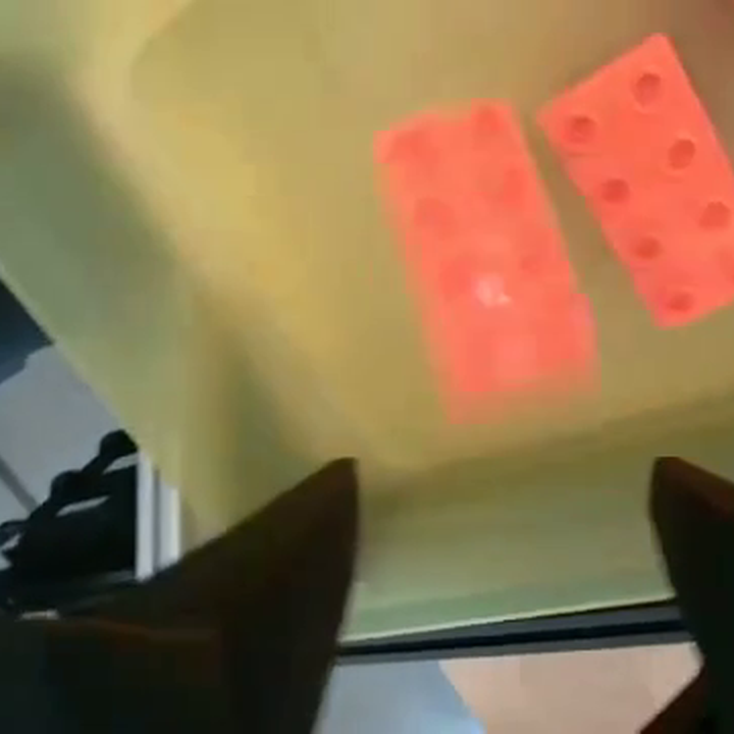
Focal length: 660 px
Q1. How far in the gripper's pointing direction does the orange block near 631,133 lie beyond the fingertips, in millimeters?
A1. 68 millimeters

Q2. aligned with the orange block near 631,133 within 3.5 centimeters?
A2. no

